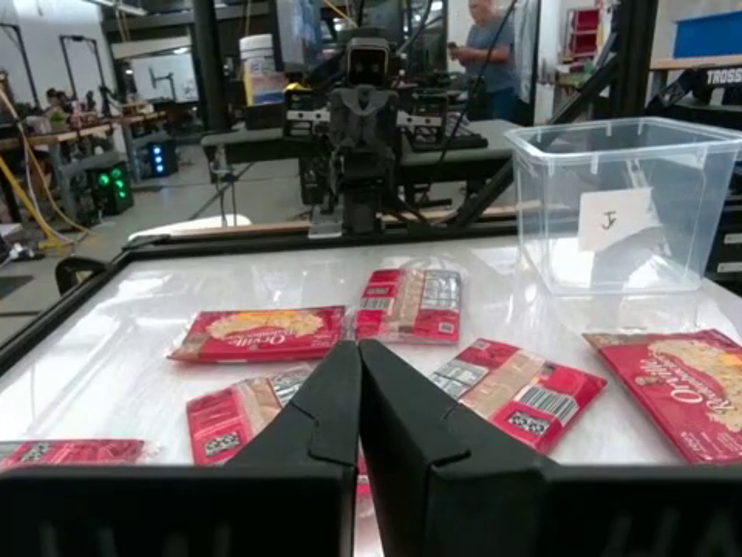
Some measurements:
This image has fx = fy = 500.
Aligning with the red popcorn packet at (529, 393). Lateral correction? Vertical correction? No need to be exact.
0.14 m right, 0.14 m down
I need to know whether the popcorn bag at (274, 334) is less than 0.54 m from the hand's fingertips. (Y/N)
Y
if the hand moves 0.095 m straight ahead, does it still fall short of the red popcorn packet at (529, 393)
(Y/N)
Y
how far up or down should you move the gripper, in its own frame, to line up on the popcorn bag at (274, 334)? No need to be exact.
0.15 m down
